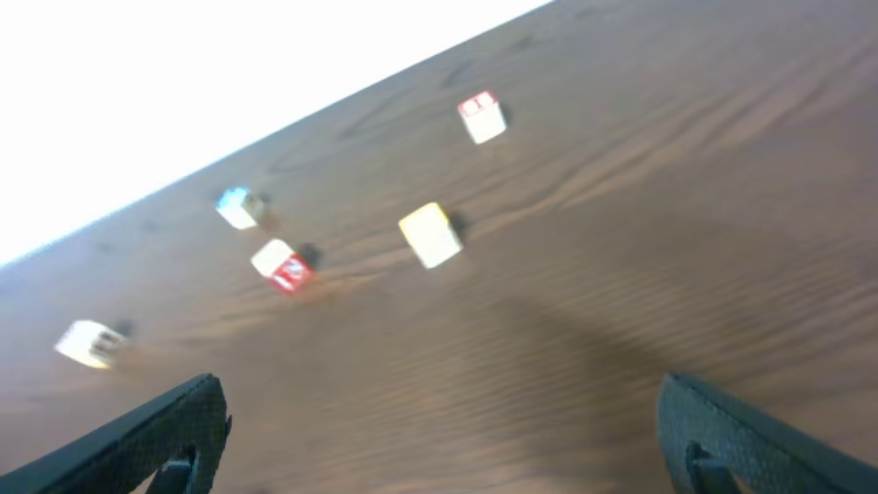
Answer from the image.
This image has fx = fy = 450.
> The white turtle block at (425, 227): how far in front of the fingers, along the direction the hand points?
22.5 cm
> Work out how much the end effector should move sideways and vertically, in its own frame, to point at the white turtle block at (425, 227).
left: 0.8 cm and down: 5.0 cm
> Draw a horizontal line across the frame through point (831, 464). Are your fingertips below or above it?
above
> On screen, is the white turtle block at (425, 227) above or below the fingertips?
above
